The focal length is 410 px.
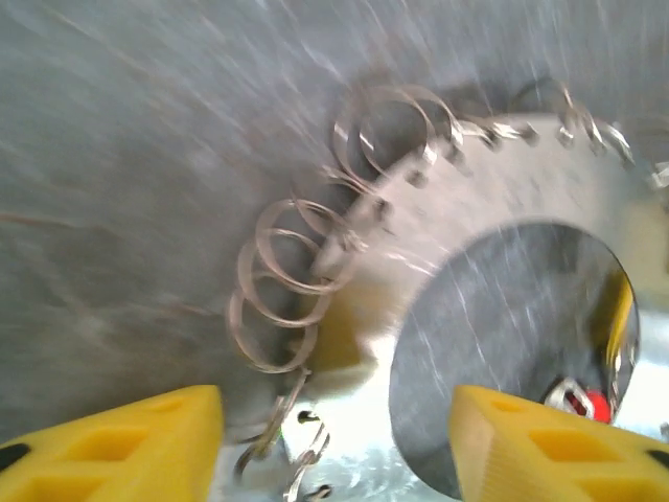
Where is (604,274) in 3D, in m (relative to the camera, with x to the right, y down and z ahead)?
(0.118, 0.010, 0.174)

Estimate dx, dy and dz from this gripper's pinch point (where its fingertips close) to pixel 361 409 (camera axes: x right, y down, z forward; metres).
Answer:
(0.007, 0.006, 0.013)

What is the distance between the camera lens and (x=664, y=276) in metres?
0.15

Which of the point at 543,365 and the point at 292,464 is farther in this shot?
the point at 543,365

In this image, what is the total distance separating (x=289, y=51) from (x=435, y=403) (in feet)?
0.36

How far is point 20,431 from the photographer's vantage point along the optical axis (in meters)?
0.08

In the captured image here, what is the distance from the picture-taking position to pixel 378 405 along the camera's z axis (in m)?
0.11

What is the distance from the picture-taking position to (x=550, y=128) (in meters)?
0.12

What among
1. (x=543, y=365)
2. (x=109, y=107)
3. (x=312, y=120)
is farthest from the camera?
(x=543, y=365)

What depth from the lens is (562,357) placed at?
0.17 metres

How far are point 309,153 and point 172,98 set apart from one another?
3.2 centimetres

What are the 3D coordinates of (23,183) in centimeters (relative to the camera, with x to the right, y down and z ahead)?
(-5.4, -1.2, 7.2)

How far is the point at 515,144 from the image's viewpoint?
0.11m

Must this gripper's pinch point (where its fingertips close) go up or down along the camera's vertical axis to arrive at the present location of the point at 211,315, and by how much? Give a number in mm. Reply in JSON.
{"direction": "up", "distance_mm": 21}

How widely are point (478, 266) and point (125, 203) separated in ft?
0.34

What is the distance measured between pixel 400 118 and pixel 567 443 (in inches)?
3.25

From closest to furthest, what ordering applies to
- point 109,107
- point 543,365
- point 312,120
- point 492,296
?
point 109,107, point 312,120, point 492,296, point 543,365

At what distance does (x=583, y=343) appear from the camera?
0.17m

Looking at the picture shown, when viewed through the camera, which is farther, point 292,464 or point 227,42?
point 292,464

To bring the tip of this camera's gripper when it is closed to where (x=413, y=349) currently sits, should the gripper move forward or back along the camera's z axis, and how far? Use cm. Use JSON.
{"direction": "forward", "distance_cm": 3.1}

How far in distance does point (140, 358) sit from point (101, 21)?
0.07m

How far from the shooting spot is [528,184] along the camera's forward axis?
0.376ft

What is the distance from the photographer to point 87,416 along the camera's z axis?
0.270 ft

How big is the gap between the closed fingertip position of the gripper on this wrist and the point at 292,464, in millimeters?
27

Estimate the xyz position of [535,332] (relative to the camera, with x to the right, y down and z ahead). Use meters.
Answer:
(0.078, 0.030, 0.155)

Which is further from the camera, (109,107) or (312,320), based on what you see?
(312,320)

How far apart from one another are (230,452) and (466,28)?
13.0 cm
